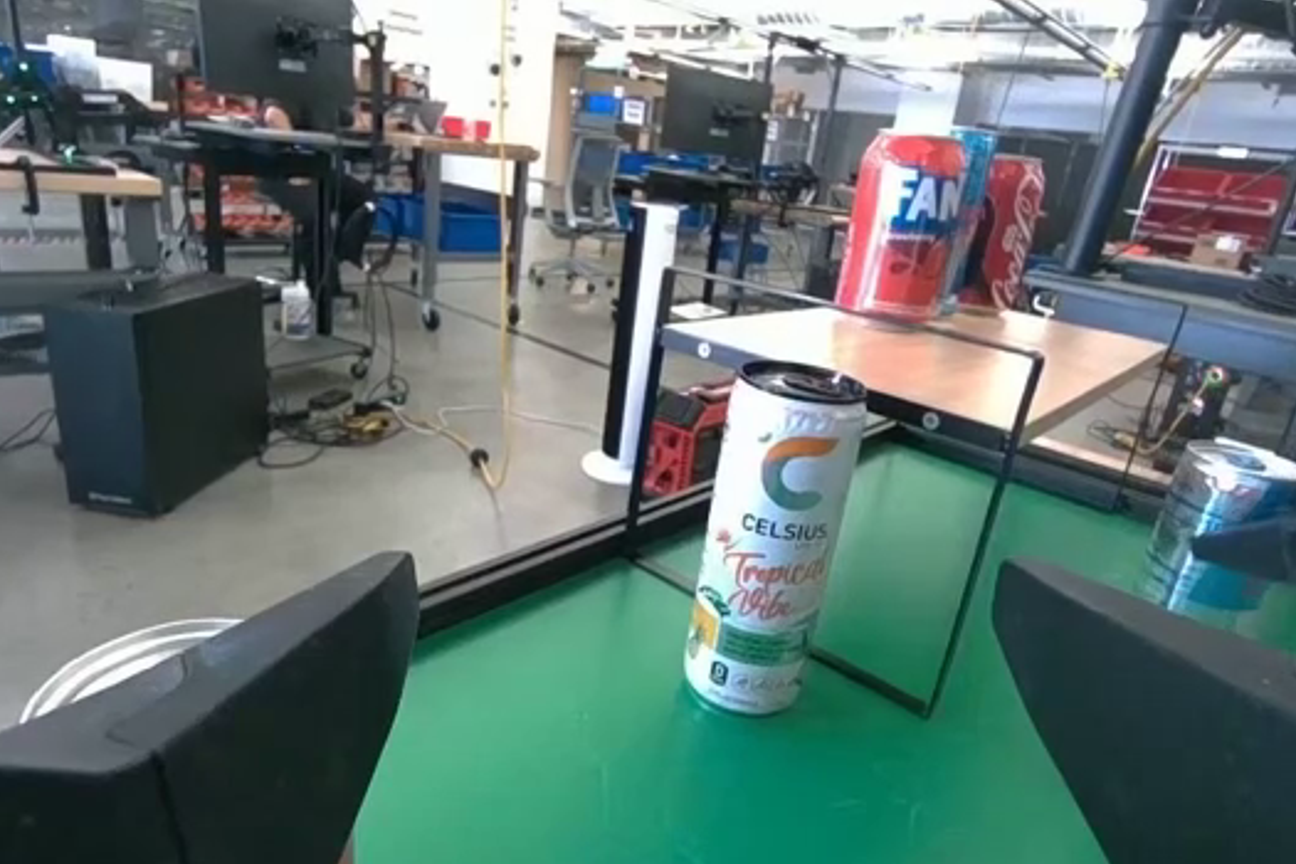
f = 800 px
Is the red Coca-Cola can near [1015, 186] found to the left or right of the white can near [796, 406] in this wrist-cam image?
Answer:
Right
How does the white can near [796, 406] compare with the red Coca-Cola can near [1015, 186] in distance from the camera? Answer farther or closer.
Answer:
Closer
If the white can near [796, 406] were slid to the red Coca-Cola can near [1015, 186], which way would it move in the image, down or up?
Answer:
Up
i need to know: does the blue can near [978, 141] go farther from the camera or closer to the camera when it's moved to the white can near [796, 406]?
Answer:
Closer
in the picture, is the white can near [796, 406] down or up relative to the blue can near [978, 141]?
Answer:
Down
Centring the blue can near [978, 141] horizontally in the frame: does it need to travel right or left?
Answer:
Left
